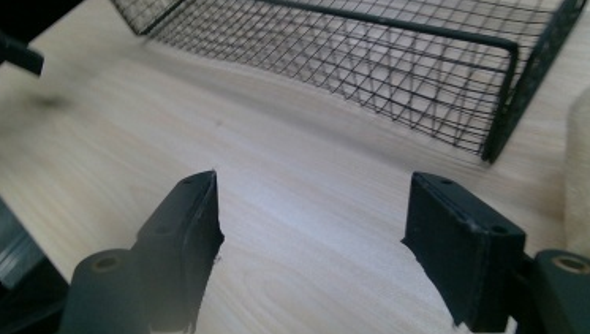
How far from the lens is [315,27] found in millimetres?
300

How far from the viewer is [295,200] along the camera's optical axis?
0.208m

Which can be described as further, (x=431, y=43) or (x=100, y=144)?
(x=100, y=144)

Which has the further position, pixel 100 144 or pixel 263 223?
pixel 100 144

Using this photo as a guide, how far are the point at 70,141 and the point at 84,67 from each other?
12.1 cm

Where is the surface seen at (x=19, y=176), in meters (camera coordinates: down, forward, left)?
(0.008, 0.298, 0.248)

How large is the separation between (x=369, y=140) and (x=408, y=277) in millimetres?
88

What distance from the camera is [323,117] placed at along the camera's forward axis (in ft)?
0.790

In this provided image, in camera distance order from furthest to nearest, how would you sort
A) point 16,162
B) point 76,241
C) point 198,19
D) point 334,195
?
1. point 198,19
2. point 16,162
3. point 76,241
4. point 334,195

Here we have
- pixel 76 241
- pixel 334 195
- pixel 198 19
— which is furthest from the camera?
pixel 198 19

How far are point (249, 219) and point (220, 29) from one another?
8.87 inches

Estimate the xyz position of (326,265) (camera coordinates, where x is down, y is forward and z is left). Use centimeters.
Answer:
(5.2, 18.0, -1.6)

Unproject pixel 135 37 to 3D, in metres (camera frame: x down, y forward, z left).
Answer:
(-0.149, 0.389, 0.183)

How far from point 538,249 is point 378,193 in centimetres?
7.7

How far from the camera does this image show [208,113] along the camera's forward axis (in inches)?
10.89

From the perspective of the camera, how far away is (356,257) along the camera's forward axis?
0.586 feet

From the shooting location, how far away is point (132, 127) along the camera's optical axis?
294mm

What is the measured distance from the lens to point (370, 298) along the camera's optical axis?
0.165 meters

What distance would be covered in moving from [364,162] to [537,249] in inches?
3.74

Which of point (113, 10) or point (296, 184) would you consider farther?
point (113, 10)

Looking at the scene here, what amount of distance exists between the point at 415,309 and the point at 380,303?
0.051ft

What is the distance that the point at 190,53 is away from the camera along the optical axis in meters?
0.337

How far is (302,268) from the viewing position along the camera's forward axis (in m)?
0.183
